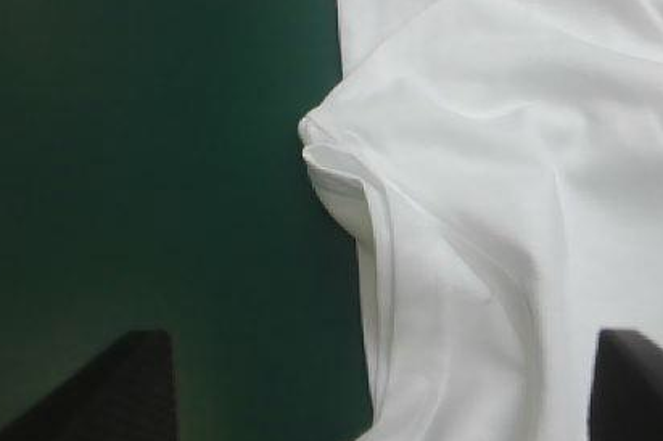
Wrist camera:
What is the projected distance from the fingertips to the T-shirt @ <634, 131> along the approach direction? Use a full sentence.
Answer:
The gripper's remaining advance to be level with the T-shirt @ <634, 131> is 20.6 centimeters.
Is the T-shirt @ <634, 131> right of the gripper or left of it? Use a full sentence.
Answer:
From the hand's current position, the T-shirt @ <634, 131> is to the right.
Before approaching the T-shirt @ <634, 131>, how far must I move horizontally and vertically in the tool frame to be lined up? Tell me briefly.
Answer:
It's 10.3 centimeters to the right and 2.5 centimeters down.
